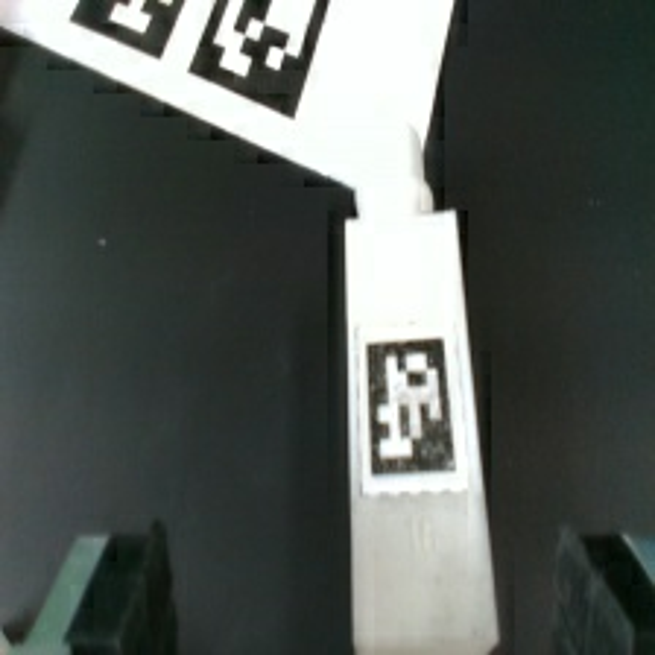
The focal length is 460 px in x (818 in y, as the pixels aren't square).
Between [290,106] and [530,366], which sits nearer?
[530,366]

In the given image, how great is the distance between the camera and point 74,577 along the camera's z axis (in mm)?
72

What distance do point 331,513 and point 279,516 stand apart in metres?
0.016

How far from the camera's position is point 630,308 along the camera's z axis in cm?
14.9

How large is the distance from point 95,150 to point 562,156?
176 millimetres

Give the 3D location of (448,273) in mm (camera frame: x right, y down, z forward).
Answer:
(31, -7, 121)

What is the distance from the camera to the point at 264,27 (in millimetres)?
194

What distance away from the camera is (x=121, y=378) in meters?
0.152

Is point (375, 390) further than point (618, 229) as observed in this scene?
No

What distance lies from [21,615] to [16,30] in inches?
5.82

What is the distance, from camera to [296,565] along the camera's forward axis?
0.132 m

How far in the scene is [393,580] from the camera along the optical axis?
0.330 ft

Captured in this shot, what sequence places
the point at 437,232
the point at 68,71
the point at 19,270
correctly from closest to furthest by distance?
the point at 437,232
the point at 19,270
the point at 68,71

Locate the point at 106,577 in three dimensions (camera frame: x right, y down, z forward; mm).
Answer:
(-35, 22, 72)

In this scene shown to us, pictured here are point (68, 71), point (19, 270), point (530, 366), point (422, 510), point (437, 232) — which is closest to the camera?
point (422, 510)

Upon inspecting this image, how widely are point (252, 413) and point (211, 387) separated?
1.5cm

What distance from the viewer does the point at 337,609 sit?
0.420 feet

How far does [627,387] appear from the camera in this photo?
0.464ft

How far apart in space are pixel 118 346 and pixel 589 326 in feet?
0.504

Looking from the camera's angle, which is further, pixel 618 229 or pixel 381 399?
pixel 618 229

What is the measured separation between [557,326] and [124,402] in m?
0.140

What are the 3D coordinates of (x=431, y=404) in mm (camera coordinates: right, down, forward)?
(24, 11, 112)

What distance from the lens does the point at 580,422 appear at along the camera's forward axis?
0.139m
